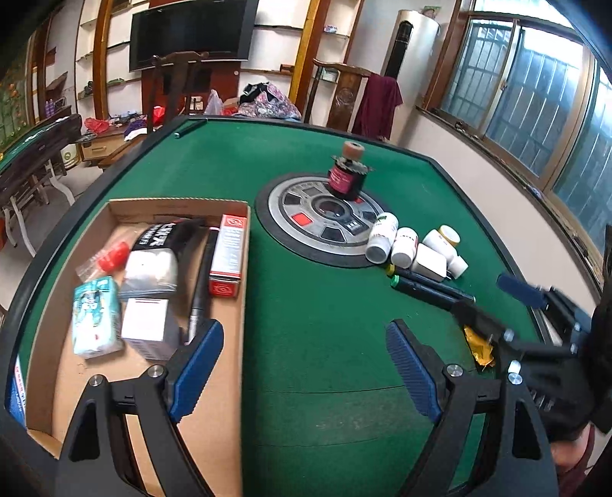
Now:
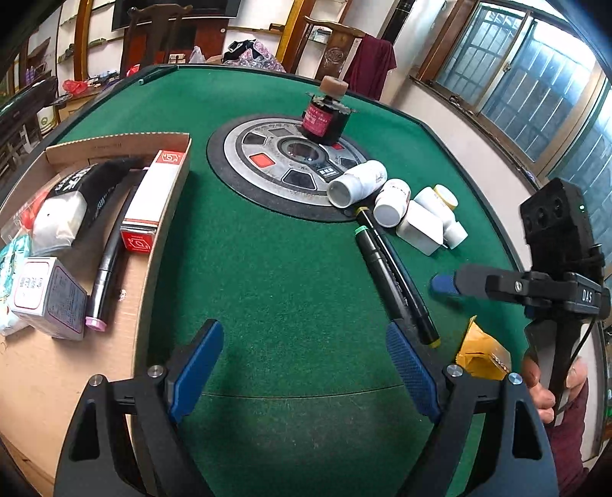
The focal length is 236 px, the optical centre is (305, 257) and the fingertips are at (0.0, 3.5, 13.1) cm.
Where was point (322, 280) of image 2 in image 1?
[358, 311]
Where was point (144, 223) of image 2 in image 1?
[227, 275]
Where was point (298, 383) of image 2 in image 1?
[344, 382]
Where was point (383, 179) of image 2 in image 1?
[395, 229]
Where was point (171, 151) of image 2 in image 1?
[235, 216]
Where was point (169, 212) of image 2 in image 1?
[245, 266]
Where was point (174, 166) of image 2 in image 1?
[240, 229]
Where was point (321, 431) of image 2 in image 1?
[360, 416]
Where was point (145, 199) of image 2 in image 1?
[222, 256]
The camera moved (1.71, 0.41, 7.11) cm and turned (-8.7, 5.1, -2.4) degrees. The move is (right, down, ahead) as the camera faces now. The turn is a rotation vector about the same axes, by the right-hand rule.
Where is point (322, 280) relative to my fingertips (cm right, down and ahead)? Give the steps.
Same point in image 1: (358, 311)
Lens distortion: too large to triangulate
Estimated depth: about 17.9 cm
Right of the camera = (x - centre x) * depth / focal length = (322 - 305) * 17.9 / 236 = 1.3 cm
Down from the camera = (y - centre y) * depth / focal length = (280 - 257) * 17.9 / 236 = 1.7 cm
Offset = (right, down, depth) - fingertips = (1.3, 1.7, 17.9) - (0.0, 3.5, 13.1) = (1.3, -1.8, 4.8) cm
Between the fingers? no
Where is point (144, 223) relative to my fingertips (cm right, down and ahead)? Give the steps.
Same point in image 1: (227, 275)
Lens distortion: too large to triangulate
Estimated depth: about 12.4 cm
Right of the camera: about -10.3 cm
Down from the camera: about -2.2 cm
Offset = (right, down, depth) - fingertips = (-10.3, -2.2, 12.4) - (0.0, 3.5, 13.1) = (-10.3, -5.7, -0.7) cm
Between the fingers? no
